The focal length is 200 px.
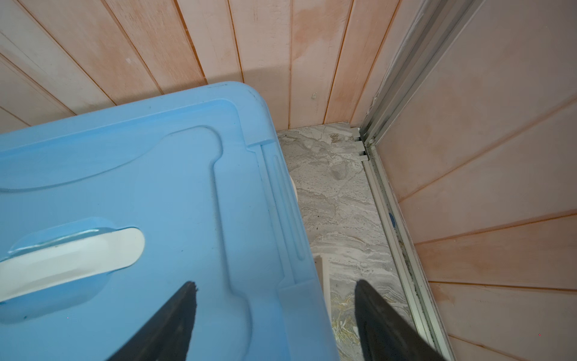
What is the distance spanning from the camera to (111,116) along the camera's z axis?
18.4cm

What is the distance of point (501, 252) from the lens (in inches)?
8.58

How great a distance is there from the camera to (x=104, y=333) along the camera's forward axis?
0.127 meters

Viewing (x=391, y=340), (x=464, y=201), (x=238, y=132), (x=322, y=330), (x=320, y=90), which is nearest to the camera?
(x=391, y=340)

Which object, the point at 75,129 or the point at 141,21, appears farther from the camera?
the point at 141,21

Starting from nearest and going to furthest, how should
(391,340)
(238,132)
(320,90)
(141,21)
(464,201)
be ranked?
(391,340)
(238,132)
(141,21)
(464,201)
(320,90)

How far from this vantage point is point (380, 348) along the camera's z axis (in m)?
0.074

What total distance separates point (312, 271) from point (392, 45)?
296 mm

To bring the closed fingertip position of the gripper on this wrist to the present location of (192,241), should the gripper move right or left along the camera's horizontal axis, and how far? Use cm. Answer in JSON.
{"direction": "left", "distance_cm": 5.6}

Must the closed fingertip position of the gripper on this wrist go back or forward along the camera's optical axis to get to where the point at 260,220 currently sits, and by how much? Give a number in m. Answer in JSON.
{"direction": "forward", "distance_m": 0.049}

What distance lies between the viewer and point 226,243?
13.9 cm

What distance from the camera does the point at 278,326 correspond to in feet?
0.399

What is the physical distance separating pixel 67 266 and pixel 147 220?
5.4 centimetres

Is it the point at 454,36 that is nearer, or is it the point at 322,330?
the point at 322,330

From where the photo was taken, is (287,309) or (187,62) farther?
(187,62)

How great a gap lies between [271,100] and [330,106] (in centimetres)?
10.7

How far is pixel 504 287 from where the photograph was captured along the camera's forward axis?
22.0cm

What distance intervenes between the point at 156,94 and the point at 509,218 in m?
0.445

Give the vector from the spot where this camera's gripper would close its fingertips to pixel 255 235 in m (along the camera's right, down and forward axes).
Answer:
(-0.012, -0.013, 0.046)

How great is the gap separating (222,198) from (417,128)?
31.0 cm

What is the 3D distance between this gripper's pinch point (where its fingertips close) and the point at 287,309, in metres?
0.037

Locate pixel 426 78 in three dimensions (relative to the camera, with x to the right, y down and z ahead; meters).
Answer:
(0.208, -0.125, 0.274)

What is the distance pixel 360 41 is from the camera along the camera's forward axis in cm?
26.1

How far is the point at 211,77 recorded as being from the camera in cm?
27.9

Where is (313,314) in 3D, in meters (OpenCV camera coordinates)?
(0.023, 0.076, 0.118)

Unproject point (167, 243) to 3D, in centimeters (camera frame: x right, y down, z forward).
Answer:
(-7.5, 4.4, 14.1)

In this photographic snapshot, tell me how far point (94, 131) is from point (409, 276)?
0.457m
